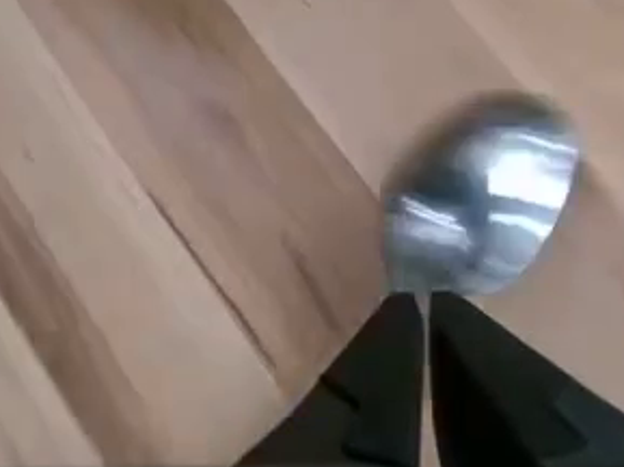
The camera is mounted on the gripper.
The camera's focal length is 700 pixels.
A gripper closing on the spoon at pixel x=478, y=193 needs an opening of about 3.7 cm.
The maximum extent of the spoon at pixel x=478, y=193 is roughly 5.7 cm.
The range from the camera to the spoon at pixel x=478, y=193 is 16.2 cm.
